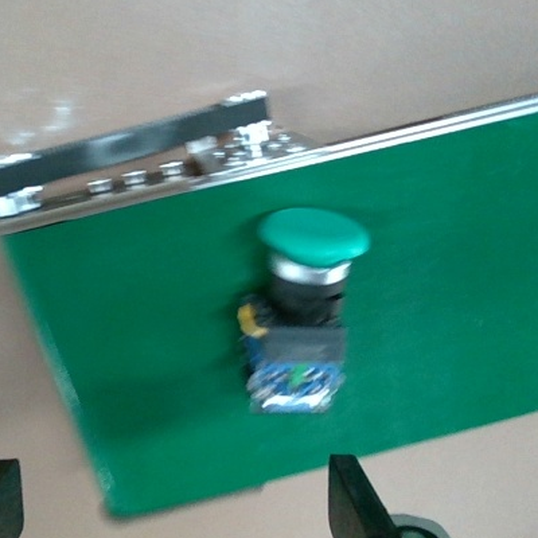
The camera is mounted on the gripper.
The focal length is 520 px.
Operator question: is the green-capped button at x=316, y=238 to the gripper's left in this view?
no

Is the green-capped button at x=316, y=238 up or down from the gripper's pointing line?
up

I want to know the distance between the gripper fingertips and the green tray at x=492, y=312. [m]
around 0.159 meters

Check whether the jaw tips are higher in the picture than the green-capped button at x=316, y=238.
no

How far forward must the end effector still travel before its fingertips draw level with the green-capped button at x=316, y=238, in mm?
around 40 millimeters

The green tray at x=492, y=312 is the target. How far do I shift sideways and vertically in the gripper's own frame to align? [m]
right 0.137 meters, then up 0.038 meters

